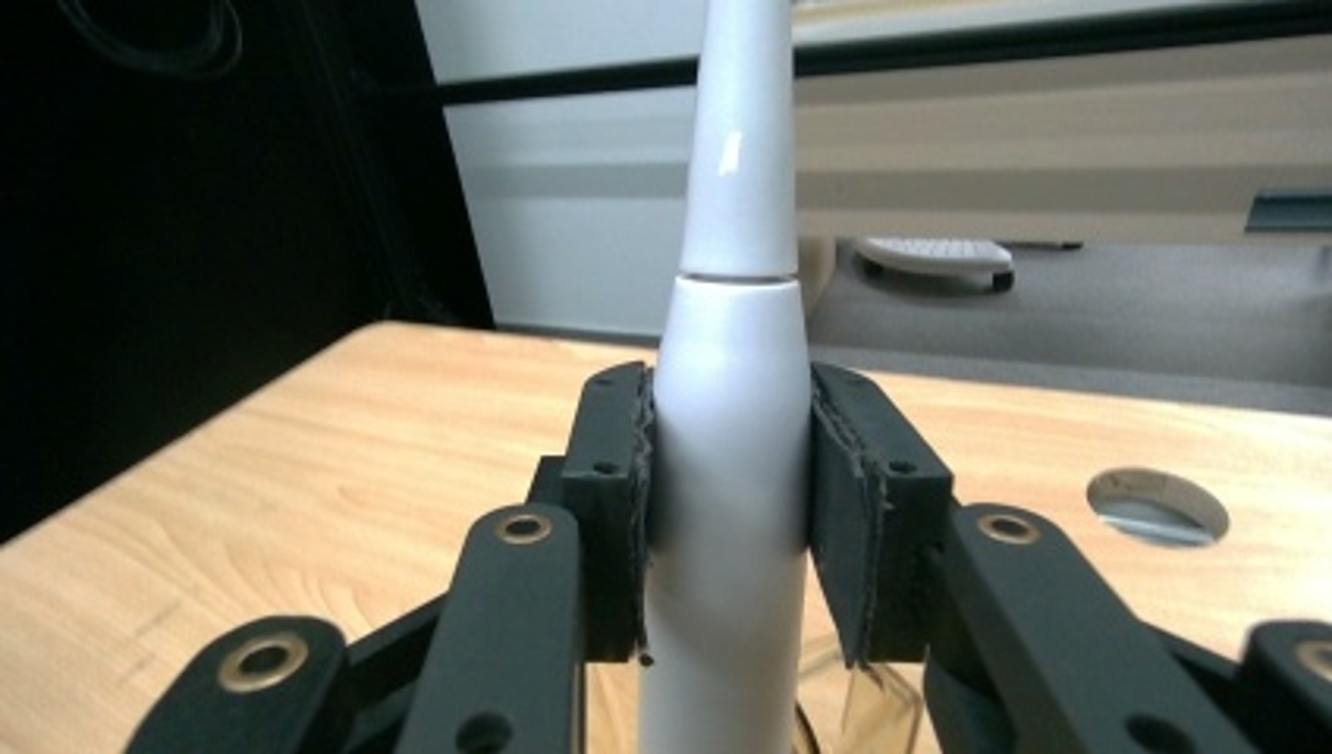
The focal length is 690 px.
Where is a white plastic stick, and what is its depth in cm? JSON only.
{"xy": [733, 362], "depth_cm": 9.1}
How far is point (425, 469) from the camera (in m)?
0.384
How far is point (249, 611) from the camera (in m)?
0.309
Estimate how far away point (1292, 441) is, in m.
0.311
